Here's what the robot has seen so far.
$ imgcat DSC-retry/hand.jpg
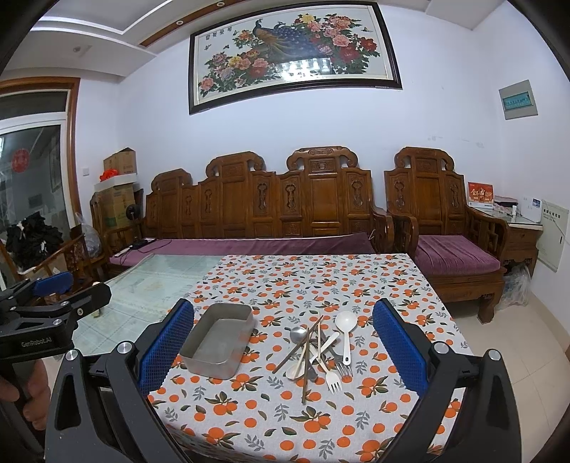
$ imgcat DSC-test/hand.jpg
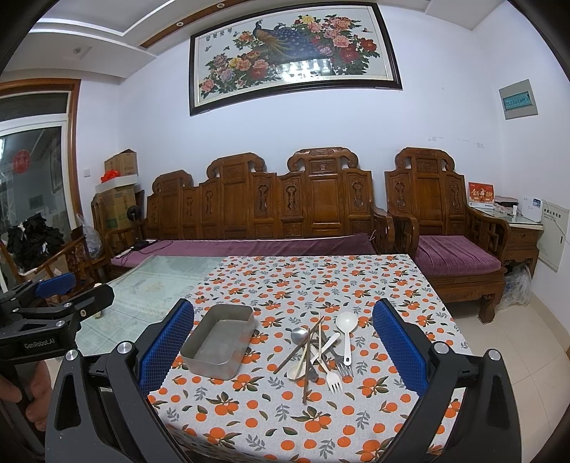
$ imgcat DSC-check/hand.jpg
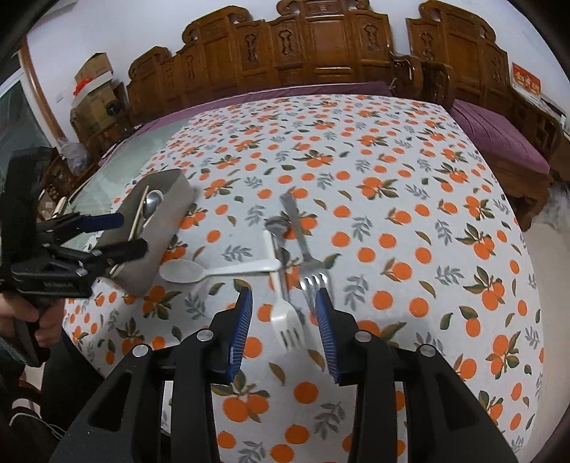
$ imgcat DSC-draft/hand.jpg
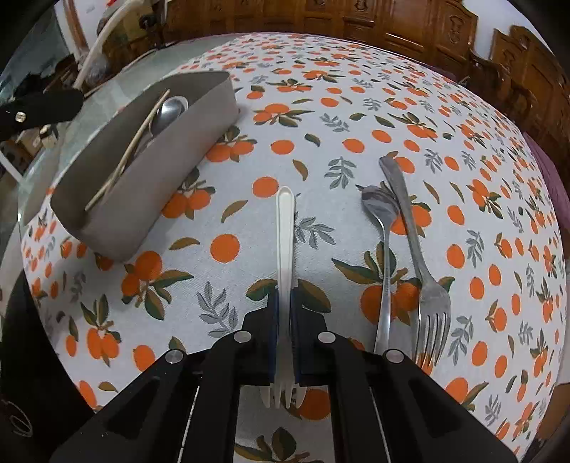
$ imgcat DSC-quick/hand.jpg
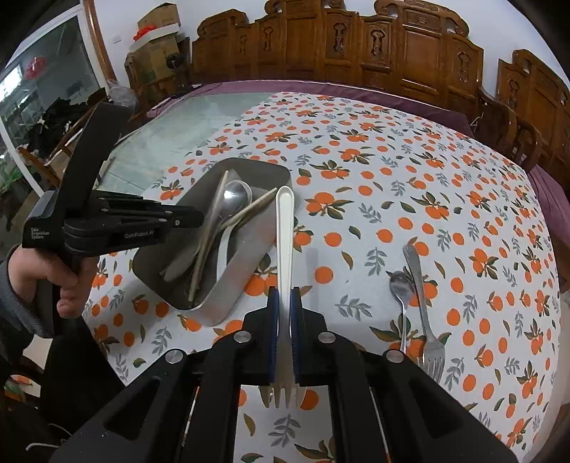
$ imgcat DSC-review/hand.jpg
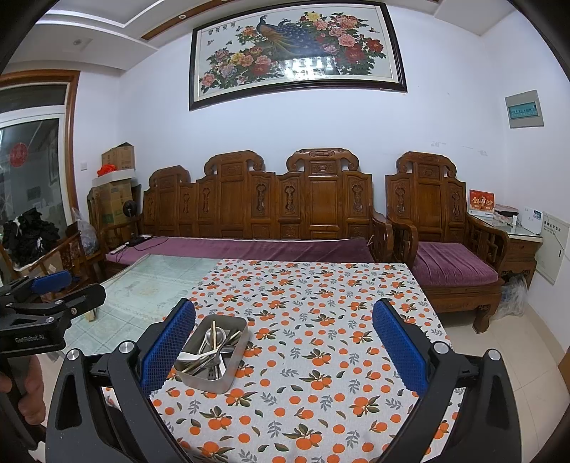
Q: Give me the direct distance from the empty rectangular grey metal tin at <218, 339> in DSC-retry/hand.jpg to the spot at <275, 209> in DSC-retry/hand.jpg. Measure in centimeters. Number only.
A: 124.5
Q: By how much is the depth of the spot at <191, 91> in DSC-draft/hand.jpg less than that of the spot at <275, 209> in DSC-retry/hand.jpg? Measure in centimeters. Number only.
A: 143.0
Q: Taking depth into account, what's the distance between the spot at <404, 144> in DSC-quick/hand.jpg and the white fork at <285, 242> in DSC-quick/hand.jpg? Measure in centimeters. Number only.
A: 39.3
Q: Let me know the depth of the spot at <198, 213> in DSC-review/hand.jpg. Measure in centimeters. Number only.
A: 176.1
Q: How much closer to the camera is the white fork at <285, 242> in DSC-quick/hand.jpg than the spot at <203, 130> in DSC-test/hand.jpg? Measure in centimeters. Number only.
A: 153.4
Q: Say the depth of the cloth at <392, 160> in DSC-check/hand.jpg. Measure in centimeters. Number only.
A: 31.1
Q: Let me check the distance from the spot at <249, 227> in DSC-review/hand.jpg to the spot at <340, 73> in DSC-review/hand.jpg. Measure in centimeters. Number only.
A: 139.8
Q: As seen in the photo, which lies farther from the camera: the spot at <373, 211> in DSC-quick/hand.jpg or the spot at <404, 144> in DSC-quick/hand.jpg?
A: spot at <404, 144> in DSC-quick/hand.jpg
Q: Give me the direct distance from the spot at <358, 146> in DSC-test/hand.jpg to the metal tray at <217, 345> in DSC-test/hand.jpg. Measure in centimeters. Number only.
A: 153.8
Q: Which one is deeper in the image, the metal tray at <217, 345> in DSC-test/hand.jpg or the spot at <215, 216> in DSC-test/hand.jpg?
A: spot at <215, 216> in DSC-test/hand.jpg
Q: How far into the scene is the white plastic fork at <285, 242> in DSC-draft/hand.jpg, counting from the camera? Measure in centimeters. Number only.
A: 14.3
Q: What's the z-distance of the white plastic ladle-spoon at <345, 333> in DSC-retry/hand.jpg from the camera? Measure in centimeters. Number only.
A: 45.5
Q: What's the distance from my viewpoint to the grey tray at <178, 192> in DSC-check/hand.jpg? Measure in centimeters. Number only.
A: 30.5
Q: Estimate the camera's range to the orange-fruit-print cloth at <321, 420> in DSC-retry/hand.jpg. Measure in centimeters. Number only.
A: 27.2
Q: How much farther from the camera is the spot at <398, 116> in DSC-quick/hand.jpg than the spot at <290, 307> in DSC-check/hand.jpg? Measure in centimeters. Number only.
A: 26.9
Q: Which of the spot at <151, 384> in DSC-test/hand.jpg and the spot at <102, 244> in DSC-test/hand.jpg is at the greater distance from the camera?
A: spot at <102, 244> in DSC-test/hand.jpg
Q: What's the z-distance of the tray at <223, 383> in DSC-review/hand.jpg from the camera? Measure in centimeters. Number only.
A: 35.6
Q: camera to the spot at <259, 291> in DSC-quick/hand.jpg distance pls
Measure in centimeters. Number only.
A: 23.5
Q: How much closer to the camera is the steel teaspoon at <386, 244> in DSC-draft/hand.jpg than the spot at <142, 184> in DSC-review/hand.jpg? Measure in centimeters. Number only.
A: 179.9
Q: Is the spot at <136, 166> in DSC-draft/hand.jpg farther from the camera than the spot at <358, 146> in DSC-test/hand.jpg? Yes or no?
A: No
